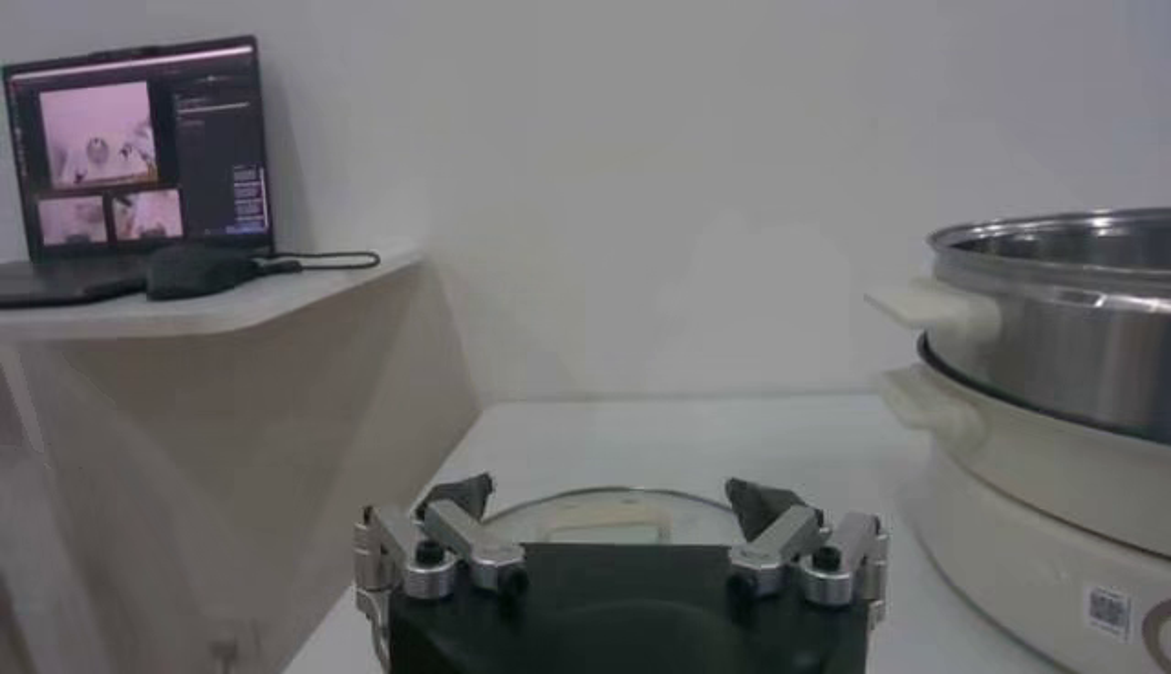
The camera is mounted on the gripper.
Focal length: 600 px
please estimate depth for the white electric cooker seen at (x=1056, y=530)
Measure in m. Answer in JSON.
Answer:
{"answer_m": 0.307}
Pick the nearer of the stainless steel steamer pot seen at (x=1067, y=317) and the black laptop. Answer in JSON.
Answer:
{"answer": "stainless steel steamer pot"}
